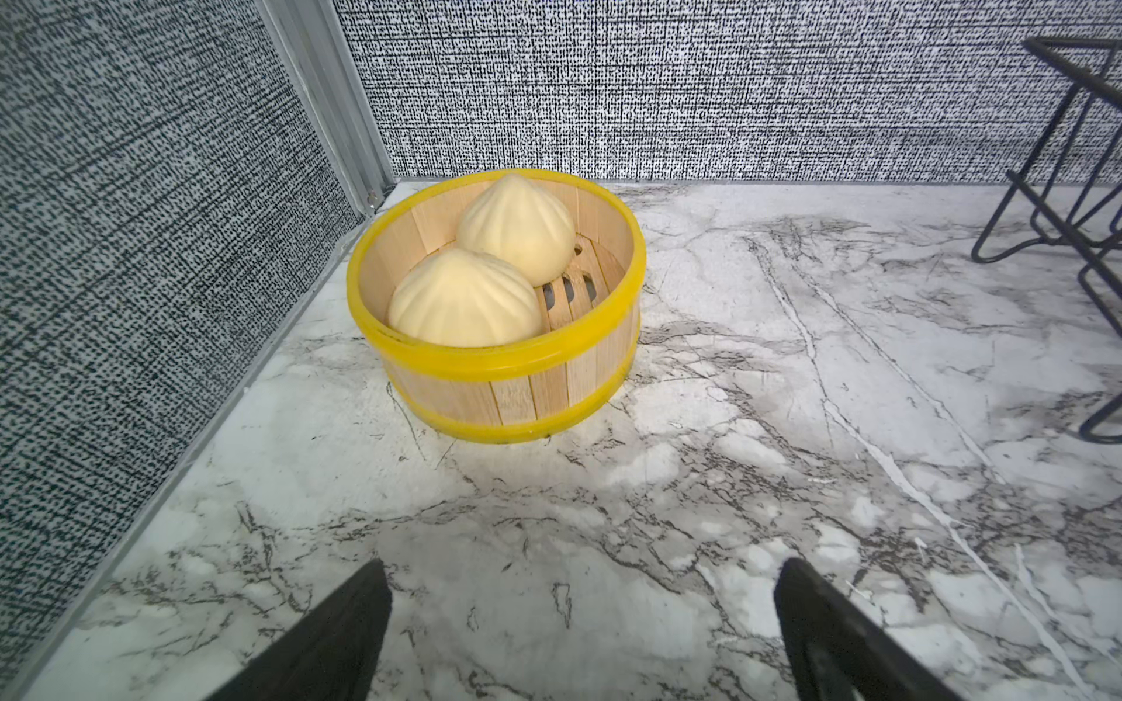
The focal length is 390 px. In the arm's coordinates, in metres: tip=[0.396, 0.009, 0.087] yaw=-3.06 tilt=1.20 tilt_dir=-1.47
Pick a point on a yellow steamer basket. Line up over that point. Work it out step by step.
Yellow steamer basket: pixel (512, 392)
Going straight down, the gripper lands at: (581, 647)
Gap right in the image ≈ -0.030 m
Gap up in the image ≈ 0.088 m
Image right, in the arm's axes = (cos(yaw), sin(yaw)) = (cos(-3.06), sin(-3.06)) = (-0.997, -0.082)
Image up, in the arm's axes = (-sin(yaw), cos(yaw)) = (0.082, -0.997)
Move = gap right · image right + gap up · image up = -0.030 · (-0.997, -0.082) + 0.088 · (0.082, -0.997) = (0.037, -0.085) m
New position = tip + move = (0.396, 0.009) + (0.037, -0.085) = (0.433, -0.076) m
Length of the move = √(0.037² + (-0.085)²) = 0.093 m
Lined up before moving (within 0.02 m)? 0.093 ≥ 0.02, so no
